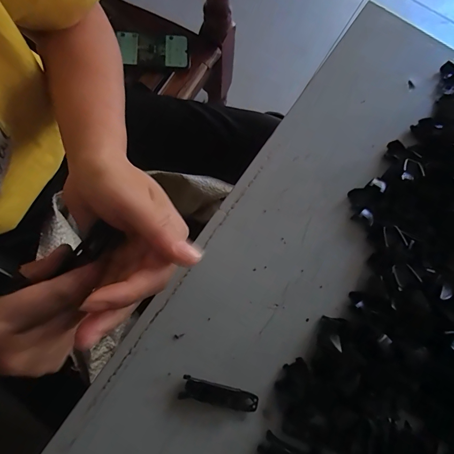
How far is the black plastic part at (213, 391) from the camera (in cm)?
27.4
